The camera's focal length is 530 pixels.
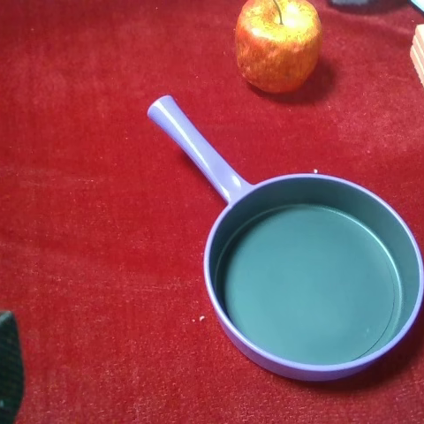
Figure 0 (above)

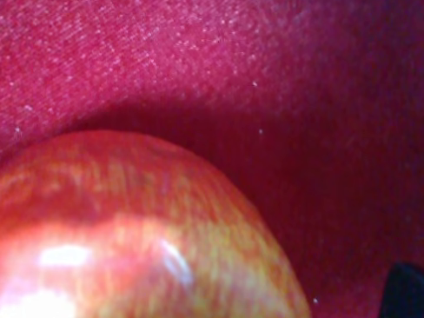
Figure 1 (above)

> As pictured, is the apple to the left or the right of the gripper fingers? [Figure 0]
right
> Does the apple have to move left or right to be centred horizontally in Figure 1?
right
